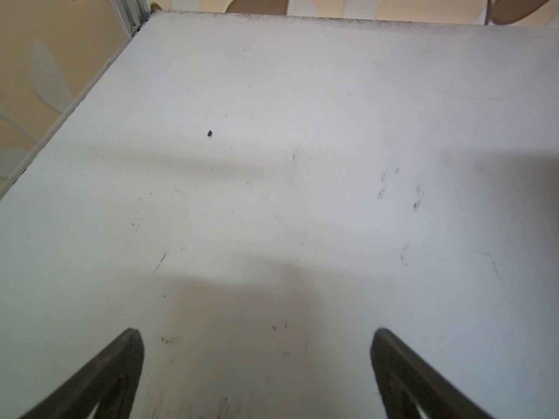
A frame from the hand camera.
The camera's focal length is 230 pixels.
Give the depth of the surface at [133, 221] relative to the camera. (Unit: centimetres)
16.0 centimeters.

Estimate the camera's range to the surface at [193, 160]. (Unit: centimetres)
19.1 centimeters.

Depth reading at the surface at [375, 132] in centimetres?
21.5 centimeters.

Tell me how far into the scene the surface at [296, 57] sits, measured from the camera. (Unit: centimetres)
27.2 centimeters.

More than 5 centimeters between the camera and the surface at [17, 316]? Yes or no?
Yes.

Does the camera see the surface at [352, 362] at a greater distance than the surface at [190, 116]? Yes or no?
No.

